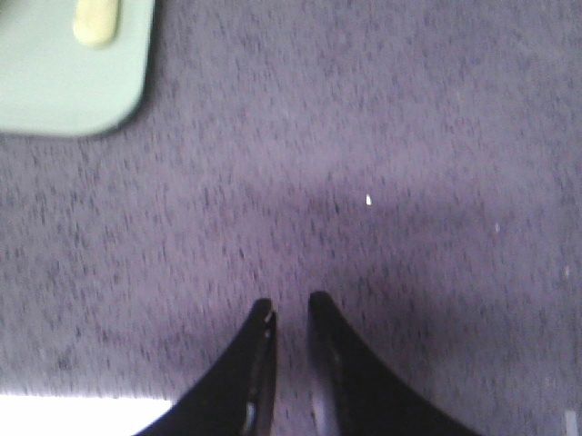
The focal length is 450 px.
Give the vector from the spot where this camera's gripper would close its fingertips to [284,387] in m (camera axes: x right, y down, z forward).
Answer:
(-0.005, 0.057, 0.107)

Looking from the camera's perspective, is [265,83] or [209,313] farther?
[265,83]

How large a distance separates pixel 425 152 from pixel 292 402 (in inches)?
6.25

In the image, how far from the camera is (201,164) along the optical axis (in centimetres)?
24.9

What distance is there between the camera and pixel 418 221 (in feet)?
0.840

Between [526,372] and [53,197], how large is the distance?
265 mm

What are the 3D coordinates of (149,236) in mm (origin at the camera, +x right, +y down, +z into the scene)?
(-73, 15, 235)

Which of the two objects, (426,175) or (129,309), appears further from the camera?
(426,175)

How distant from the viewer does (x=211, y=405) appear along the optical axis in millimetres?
69

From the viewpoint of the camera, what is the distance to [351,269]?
0.244m

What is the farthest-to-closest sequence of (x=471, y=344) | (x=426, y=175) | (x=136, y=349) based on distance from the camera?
(x=426, y=175) → (x=471, y=344) → (x=136, y=349)

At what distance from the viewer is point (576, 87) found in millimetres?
294

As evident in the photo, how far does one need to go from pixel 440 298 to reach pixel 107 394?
17.6 centimetres

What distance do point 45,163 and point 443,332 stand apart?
9.03 inches

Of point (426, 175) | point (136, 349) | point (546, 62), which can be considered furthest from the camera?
point (546, 62)

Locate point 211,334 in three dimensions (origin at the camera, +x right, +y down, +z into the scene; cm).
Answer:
(-3.9, 6.4, 22.6)

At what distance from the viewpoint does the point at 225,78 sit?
26.5 cm

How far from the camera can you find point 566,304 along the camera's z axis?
25.4cm

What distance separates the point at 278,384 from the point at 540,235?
0.566 ft

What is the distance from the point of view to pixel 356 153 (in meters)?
0.263

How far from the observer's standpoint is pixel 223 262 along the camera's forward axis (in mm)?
236

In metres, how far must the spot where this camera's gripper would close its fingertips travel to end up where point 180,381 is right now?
0.127

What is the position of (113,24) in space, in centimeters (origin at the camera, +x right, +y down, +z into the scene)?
(-10.1, -10.5, 26.0)

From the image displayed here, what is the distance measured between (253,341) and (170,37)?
22.8 centimetres

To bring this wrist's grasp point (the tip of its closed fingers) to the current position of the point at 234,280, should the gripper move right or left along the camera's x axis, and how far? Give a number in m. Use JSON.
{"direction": "left", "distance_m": 0.031}

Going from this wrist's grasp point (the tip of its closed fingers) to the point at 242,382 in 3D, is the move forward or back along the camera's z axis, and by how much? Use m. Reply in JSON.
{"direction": "back", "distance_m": 0.041}

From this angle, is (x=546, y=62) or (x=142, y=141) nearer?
(x=142, y=141)
